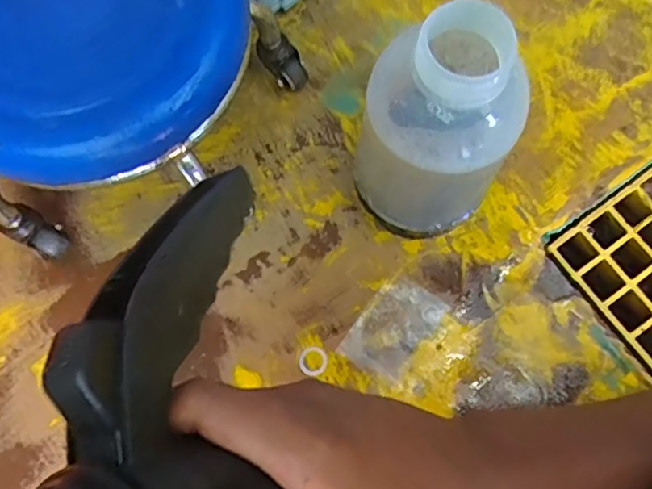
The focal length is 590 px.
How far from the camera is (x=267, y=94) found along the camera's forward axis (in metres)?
0.633

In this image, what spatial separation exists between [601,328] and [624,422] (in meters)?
0.342

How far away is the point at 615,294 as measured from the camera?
594 mm

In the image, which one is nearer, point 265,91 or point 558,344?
point 558,344

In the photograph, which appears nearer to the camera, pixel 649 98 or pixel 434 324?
pixel 434 324

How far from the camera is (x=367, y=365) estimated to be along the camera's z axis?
54.7 cm

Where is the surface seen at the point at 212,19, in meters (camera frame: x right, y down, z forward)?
(-0.085, -0.169, 0.445)

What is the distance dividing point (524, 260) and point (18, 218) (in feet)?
1.581

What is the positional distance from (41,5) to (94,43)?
53mm

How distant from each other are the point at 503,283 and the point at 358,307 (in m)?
0.144

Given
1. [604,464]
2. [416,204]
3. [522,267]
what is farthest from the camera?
[522,267]

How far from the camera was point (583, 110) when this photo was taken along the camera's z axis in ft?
2.042

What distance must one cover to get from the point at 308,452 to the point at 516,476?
3.42 inches

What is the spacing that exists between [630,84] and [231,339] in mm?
497

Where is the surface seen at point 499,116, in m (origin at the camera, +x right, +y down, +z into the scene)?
(0.126, -0.093, 0.428)

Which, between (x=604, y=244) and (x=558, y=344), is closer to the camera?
(x=558, y=344)

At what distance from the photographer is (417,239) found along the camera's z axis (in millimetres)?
589

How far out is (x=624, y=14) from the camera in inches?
25.75

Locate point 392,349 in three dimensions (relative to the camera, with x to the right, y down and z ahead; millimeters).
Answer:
(63, 99, 558)

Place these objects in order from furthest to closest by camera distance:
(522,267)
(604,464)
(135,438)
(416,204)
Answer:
(522,267) → (416,204) → (604,464) → (135,438)

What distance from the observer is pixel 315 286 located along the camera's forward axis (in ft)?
1.898

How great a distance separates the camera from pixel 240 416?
0.626ft

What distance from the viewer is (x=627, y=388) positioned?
0.546m
